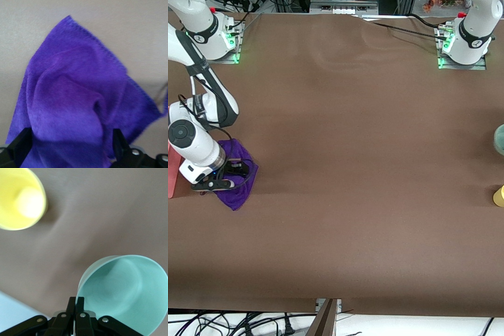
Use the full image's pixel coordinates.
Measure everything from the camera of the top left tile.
**Sideways and up-down adjustment to point the claw at the cloth at (75, 98) (inches)? Roughly is fine.**
right: 0 in and up: 2 in

